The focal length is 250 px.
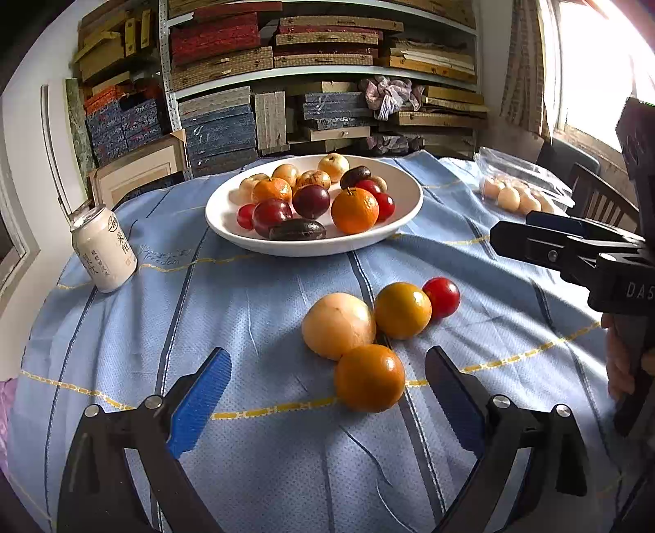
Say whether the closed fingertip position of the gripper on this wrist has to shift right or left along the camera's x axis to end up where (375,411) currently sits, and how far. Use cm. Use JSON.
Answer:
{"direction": "right", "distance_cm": 2.4}

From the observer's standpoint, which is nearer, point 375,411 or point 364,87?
point 375,411

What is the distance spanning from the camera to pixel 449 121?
1.19 metres

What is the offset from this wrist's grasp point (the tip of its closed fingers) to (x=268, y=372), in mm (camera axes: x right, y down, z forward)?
(-39, 26, 22)

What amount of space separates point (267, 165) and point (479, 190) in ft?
1.17

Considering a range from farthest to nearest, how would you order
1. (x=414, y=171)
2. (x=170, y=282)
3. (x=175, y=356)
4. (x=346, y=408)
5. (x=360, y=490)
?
(x=414, y=171), (x=170, y=282), (x=175, y=356), (x=346, y=408), (x=360, y=490)

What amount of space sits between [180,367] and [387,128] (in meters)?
1.52

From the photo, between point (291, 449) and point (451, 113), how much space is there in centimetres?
173.4

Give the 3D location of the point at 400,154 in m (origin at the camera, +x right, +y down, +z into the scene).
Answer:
(0.442, -0.752, 1.361)

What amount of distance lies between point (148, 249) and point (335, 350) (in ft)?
0.89

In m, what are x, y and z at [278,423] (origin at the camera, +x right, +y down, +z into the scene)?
(-0.029, 0.084, 0.127)

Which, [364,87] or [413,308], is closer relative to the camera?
[413,308]

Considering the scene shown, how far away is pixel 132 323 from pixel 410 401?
0.786 ft

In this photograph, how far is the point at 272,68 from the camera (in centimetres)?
92.0

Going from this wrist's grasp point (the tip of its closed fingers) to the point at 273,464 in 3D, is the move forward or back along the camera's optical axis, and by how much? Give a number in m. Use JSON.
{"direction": "back", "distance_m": 0.023}

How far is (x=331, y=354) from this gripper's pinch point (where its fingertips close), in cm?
1.9

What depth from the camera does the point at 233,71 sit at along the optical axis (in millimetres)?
868

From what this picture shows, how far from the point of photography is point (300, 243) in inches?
7.61

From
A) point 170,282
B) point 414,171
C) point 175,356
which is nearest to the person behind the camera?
point 175,356

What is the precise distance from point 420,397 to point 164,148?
4.702 ft

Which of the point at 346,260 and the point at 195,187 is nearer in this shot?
the point at 346,260

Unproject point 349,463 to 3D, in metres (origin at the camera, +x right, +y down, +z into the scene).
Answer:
(0.011, 0.099, 0.108)

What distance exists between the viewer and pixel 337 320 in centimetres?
14.6

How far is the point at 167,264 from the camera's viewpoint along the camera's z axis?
241 millimetres

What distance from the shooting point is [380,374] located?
11.6 centimetres

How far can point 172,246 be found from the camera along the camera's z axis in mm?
268

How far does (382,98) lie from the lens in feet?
3.59
